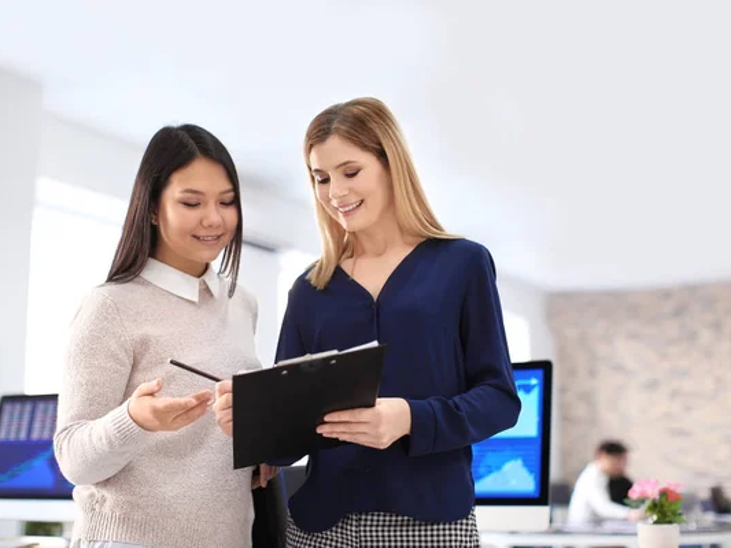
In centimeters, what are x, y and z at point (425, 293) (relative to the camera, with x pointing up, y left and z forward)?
(-3, -9, 144)

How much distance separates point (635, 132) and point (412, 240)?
4852 millimetres

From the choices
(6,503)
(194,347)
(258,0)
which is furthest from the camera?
(258,0)

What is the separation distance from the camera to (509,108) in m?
5.56

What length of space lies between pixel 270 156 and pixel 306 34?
79.9 inches

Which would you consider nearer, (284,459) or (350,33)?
(284,459)

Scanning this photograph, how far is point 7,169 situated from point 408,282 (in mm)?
3867

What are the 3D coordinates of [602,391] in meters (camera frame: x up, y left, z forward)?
(-1.36, -2.75, 11.17)

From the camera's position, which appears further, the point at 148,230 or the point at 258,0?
the point at 258,0

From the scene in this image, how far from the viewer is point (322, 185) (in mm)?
1548

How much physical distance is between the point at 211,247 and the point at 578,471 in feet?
33.5

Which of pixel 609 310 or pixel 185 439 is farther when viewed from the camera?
pixel 609 310

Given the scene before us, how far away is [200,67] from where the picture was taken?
16.2 ft

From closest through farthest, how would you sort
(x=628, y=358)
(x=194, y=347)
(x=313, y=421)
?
(x=313, y=421), (x=194, y=347), (x=628, y=358)

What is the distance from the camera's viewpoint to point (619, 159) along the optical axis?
655 centimetres

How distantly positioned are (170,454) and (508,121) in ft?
15.0

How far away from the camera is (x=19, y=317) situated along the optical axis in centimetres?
480

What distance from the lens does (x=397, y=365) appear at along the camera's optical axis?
1432 millimetres

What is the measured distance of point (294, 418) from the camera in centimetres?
131

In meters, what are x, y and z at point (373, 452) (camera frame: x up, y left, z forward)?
(-0.26, -0.01, 1.41)

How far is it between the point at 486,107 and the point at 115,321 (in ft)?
14.1

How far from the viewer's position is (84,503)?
58.4 inches

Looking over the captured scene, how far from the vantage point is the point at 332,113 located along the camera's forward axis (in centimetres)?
154
